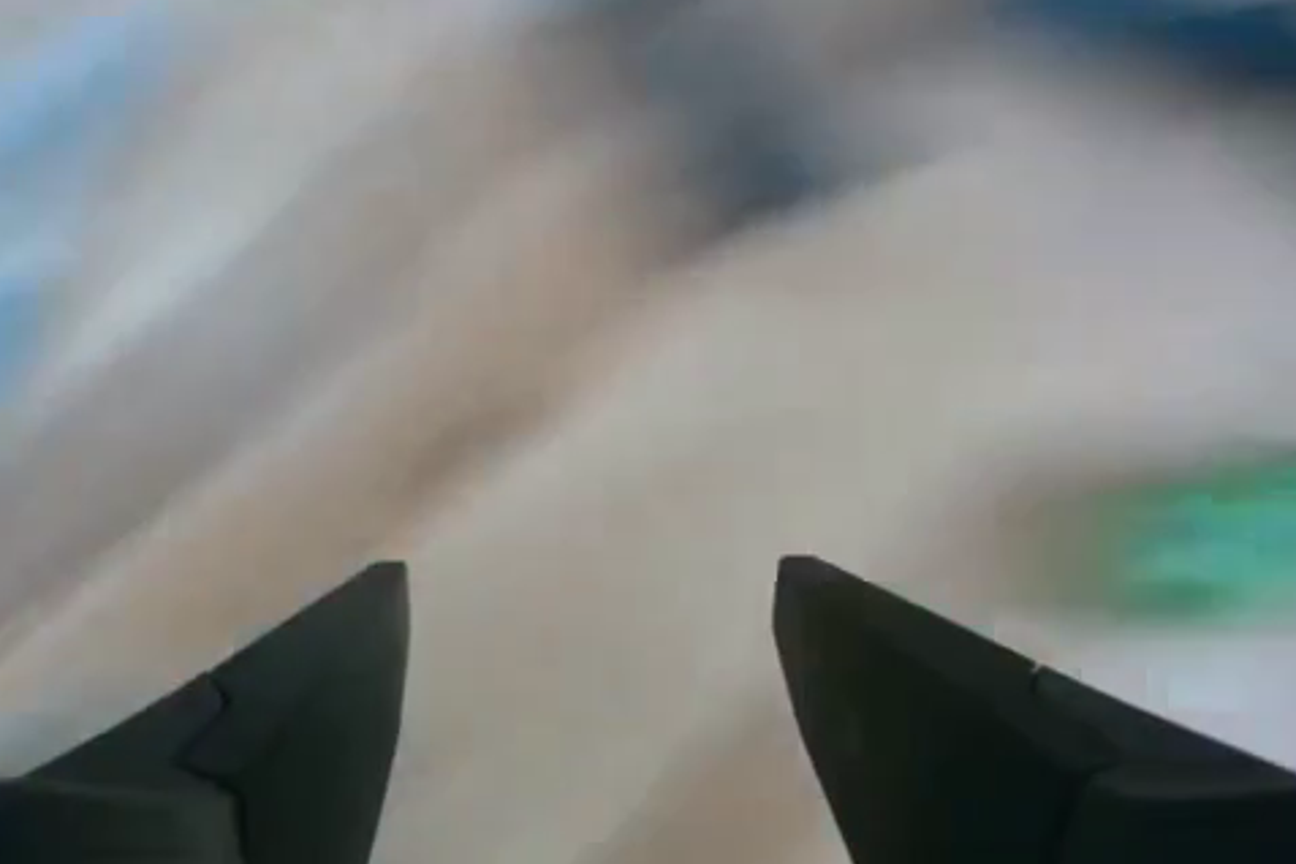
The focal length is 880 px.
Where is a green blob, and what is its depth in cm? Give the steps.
Pixel: (1253, 533)
Opposite edges: (1238, 457), (1238, 628)
Size in the image = 628 − 457 = 171 px
True size ≈ 5.5 cm
Depth = focal length × true size ÷ size in the image = 880 × 5.5 ÷ 171 = 28.3 cm
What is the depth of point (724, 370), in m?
0.25
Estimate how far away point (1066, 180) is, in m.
0.28
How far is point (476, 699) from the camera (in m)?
0.23
